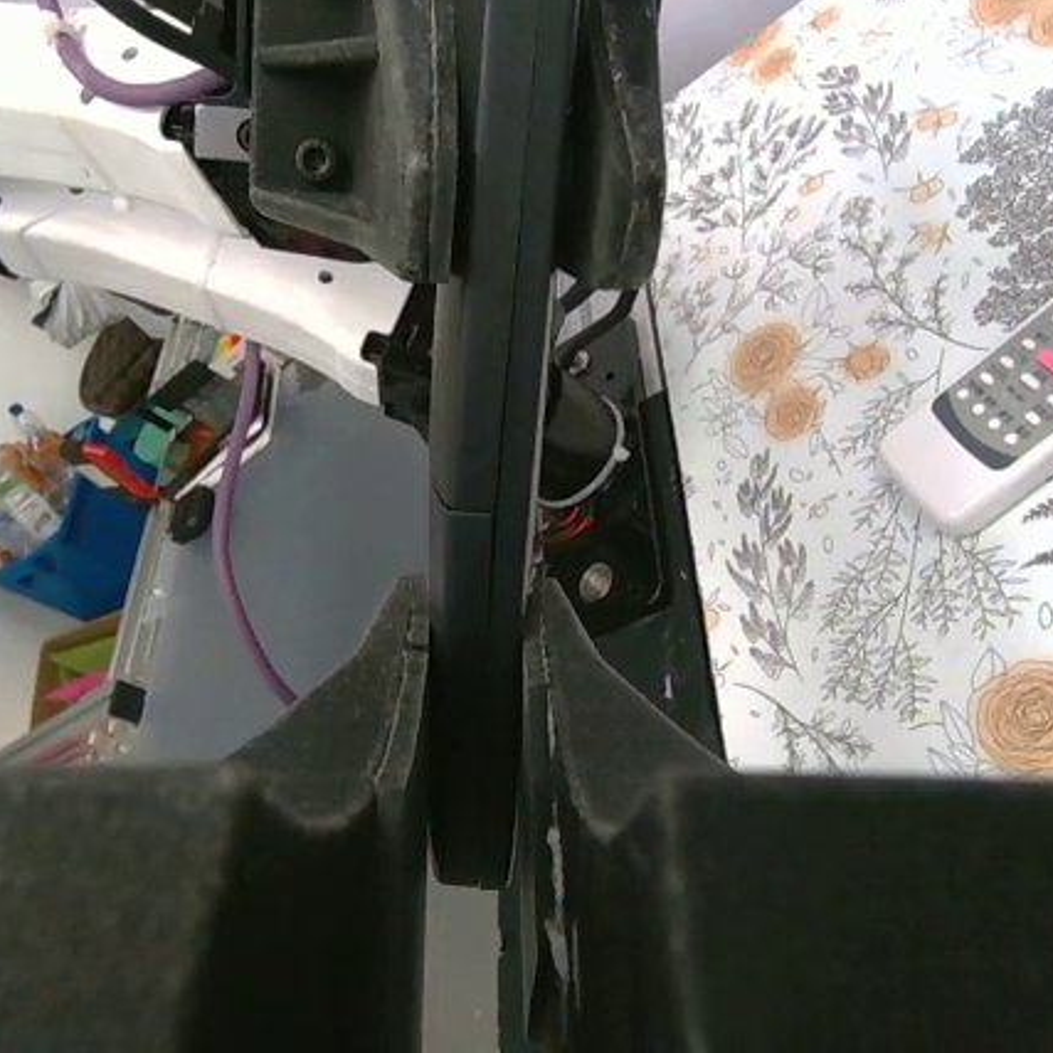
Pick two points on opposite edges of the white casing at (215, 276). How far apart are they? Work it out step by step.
Real size ≈ 17.8 cm
Opposite edges: (2, 200), (371, 332)
Size in pixels = √((371 − 2)² + (332 − 200)²) = 392 px
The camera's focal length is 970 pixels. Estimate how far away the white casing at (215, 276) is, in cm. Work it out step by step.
Distance = focal length × real size / size in pixels = 970 × 17.8 / 392 = 44.0 cm
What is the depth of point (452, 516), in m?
0.10
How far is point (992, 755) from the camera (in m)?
0.32
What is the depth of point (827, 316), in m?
0.46
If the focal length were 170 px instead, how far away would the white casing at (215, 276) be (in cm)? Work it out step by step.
Distance = focal length × real size / size in pixels = 170 × 17.8 / 392 = 7.7 cm
